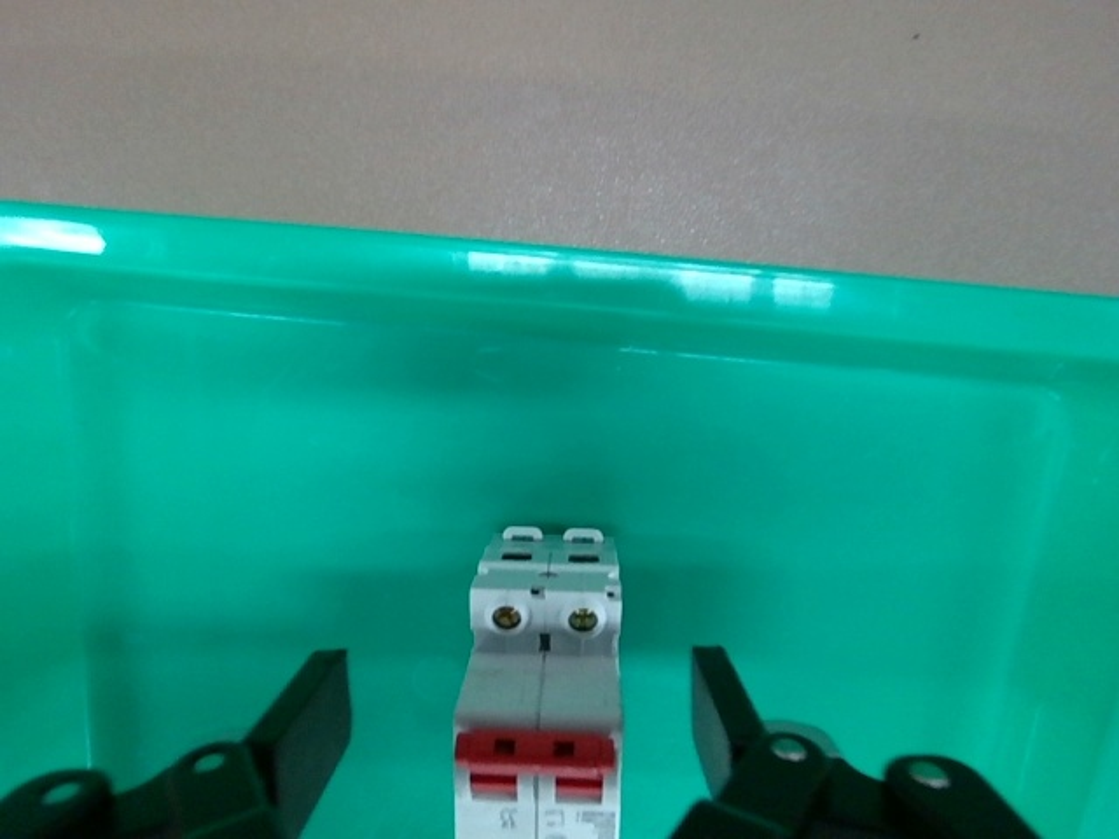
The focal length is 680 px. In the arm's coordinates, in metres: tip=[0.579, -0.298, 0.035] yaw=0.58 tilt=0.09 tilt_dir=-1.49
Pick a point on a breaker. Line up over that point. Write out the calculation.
Breaker: pixel (537, 712)
Spot straight below the gripper: (519, 668)
Error right in the image ≈ 0.006 m
Error up in the image ≈ 0.005 m (measured parallel to the ground, though from here the point appears below the landing spot)
Image right, in the arm's axes = (cos(yaw), sin(yaw)) = (cos(0.58), sin(0.58)) = (0.836, 0.548)
Image up, in the arm's axes = (-sin(yaw), cos(yaw)) = (-0.548, 0.836)
Move = error right * image right + error up * image up = 0.006 * (0.836, 0.548) + 0.005 * (-0.548, 0.836) = (0.002, 0.007) m
Goal = tip + move = (0.579, -0.298) + (0.002, 0.007) = (0.581, -0.291) m
Length of the move = sqrt(0.002^2 + 0.007^2) = 0.007 m
Already lined up (within 0.02 m)? 0.007 < 0.02, so yes
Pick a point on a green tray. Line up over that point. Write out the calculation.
Green tray: pixel (273, 429)
Spot straight below the gripper: (519, 668)
Error right in the image ≈ -0.074 m
Error up in the image ≈ 0.051 m
Image right, in the arm's axes = (cos(yaw), sin(yaw)) = (cos(0.58), sin(0.58)) = (0.836, 0.548)
Image up, in the arm's axes = (-sin(yaw), cos(yaw)) = (-0.548, 0.836)
Move = error right * image right + error up * image up = -0.074 * (0.836, 0.548) + 0.051 * (-0.548, 0.836) = (-0.090, 0.002) m
Goal = tip + move = (0.579, -0.298) + (-0.090, 0.002) = (0.489, -0.296) m
Length of the move = sqrt((-0.090)^2 + 0.002^2) = 0.090 m
Already lined up (within 0.02 m)? 0.090 >= 0.02, so no
